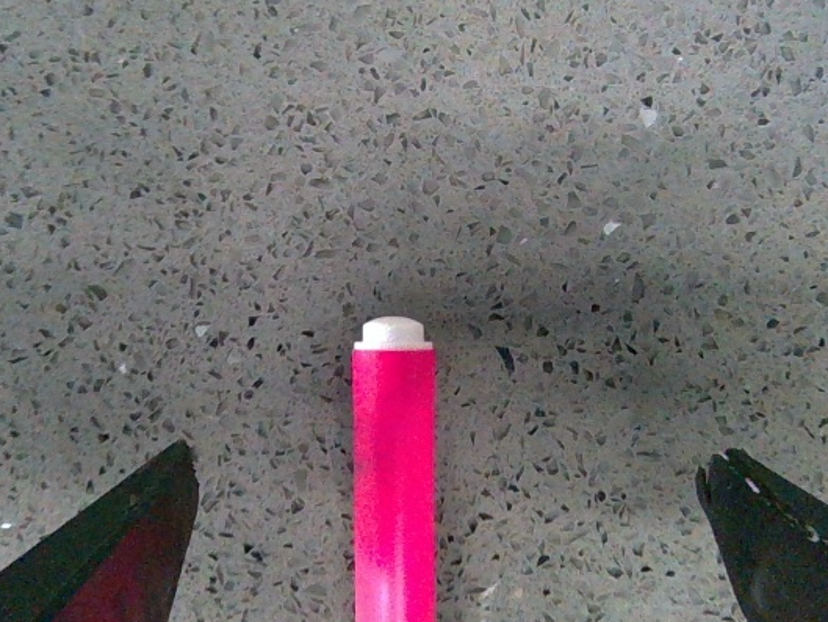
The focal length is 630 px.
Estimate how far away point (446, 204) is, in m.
0.125
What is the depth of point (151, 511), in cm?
8.4
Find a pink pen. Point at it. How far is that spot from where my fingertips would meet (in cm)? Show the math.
Where the fingertips would meet: pixel (438, 465), depth ≈ 10.0 cm
Pink pen: pixel (393, 358), depth ≈ 11.3 cm
Forward = object depth - fingertip depth = 11.3 - 10.0 = 1.3 cm
Right of the fingertips ≈ -0.7 cm
Down from the fingertips ≈ -1.7 cm
Distance = sqrt(forward^2 + right^2 + down^2) = sqrt(1.3^2 + (-0.7)^2 + (-1.7)^2) = 2.3 cm
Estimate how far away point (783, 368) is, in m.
0.121
